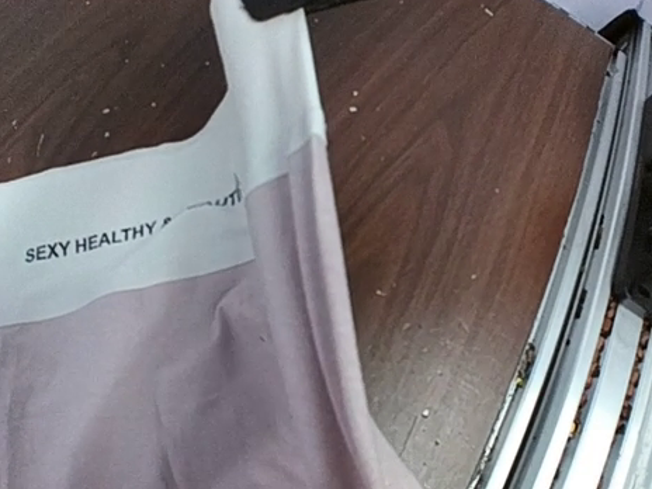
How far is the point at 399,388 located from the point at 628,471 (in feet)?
0.464

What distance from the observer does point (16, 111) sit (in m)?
0.224

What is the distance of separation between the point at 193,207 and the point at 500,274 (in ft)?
0.512

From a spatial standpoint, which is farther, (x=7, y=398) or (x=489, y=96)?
(x=489, y=96)

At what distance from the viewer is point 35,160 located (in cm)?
21.5

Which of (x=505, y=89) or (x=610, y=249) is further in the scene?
(x=505, y=89)

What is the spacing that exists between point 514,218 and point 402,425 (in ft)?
0.419

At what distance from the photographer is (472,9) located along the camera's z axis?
1.016 feet

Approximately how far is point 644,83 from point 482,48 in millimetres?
164

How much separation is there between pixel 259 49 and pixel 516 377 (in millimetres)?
184

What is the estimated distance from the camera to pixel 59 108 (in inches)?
8.97

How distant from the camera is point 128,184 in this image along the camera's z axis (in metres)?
0.217

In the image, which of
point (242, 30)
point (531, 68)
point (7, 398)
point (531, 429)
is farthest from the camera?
point (531, 68)

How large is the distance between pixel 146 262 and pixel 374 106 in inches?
5.76

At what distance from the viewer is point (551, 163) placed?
265 millimetres

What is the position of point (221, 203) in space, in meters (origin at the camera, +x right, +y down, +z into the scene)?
(-0.050, -0.020, 0.221)

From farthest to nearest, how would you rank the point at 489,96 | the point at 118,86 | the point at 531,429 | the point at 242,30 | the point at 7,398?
the point at 489,96 > the point at 118,86 > the point at 531,429 > the point at 7,398 > the point at 242,30

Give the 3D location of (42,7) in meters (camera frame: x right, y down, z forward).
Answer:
(-0.192, -0.160, 0.255)

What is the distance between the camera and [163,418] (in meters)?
0.180

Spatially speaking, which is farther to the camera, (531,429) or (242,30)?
(531,429)

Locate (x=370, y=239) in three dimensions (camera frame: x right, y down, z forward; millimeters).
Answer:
(21, -2, 225)

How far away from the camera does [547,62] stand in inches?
11.91

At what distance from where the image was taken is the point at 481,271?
0.750 ft
